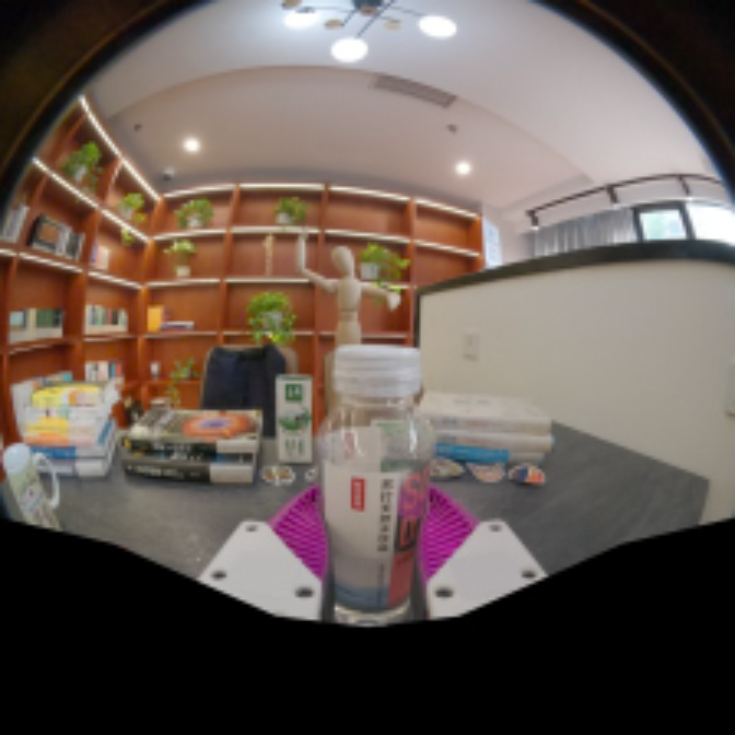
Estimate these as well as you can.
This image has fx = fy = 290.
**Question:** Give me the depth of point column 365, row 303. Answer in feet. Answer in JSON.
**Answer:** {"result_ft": 8.2}

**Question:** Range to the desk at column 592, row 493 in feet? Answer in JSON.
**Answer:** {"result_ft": 0.9}

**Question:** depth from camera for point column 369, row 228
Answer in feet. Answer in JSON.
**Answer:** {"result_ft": 7.9}

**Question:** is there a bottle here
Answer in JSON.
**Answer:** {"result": true}

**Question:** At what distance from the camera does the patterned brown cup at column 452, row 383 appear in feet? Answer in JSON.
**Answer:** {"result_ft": null}

